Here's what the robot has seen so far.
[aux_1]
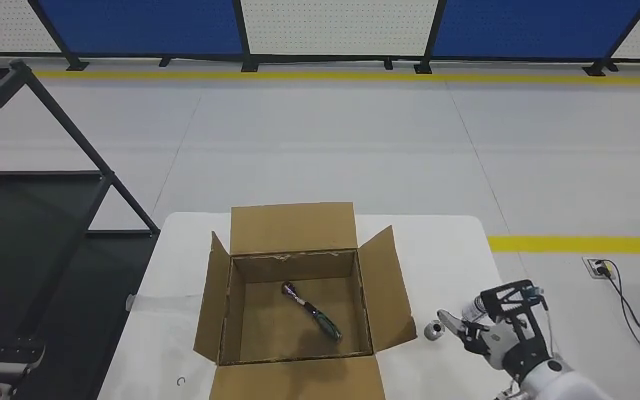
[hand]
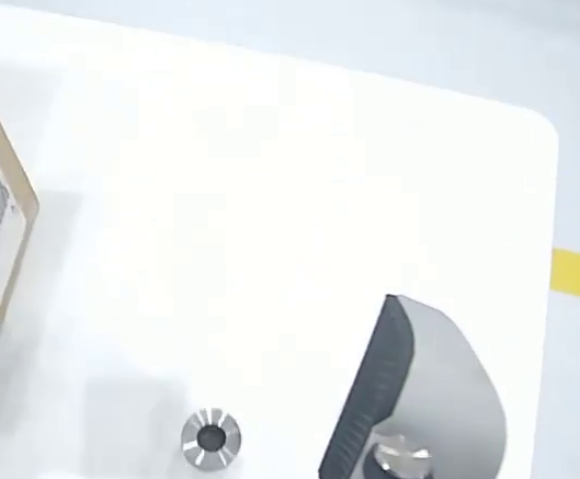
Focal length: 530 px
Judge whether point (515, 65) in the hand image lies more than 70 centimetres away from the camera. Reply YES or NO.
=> YES
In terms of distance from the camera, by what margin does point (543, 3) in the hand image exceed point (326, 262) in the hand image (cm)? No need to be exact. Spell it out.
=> one hundred eleven centimetres
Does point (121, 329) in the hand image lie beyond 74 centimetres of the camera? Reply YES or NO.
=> NO
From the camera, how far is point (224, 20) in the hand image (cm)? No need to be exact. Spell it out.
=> one hundred thirty-seven centimetres
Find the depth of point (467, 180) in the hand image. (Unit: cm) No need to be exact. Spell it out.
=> forty-nine centimetres
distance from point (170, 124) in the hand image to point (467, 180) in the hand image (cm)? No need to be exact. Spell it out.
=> twenty-six centimetres
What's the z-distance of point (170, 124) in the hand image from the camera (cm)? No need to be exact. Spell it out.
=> forty-seven centimetres
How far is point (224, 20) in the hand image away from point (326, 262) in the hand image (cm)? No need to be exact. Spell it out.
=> one hundred eleven centimetres
